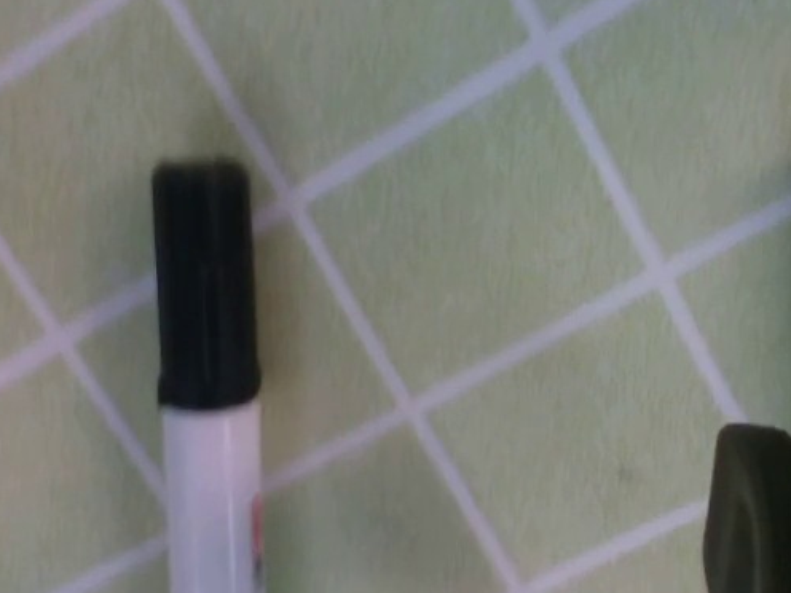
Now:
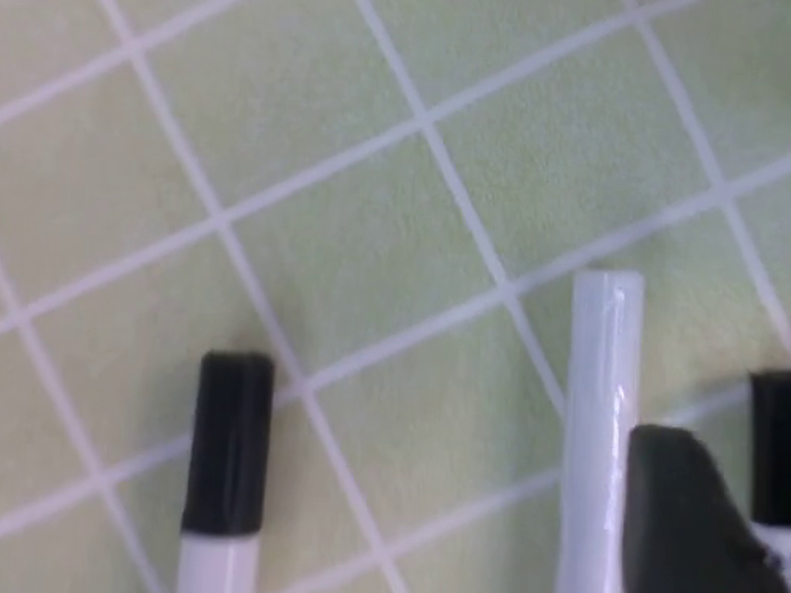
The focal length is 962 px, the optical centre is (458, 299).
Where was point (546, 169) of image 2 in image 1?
out of view
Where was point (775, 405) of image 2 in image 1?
out of view
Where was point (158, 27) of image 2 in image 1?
out of view
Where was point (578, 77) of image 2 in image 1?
out of view
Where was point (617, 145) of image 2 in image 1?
out of view
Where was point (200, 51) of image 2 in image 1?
out of view
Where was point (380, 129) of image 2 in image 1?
out of view
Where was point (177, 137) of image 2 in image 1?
out of view
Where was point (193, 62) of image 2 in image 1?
out of view
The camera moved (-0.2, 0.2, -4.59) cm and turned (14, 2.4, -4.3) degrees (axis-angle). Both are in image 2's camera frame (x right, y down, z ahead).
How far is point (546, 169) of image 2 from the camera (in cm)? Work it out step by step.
In image 1: out of view, so can't triangulate
Estimated depth ≈ 19.9 cm
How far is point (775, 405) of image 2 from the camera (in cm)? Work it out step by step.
In image 1: out of view, so can't triangulate
Estimated depth ≈ 18.6 cm
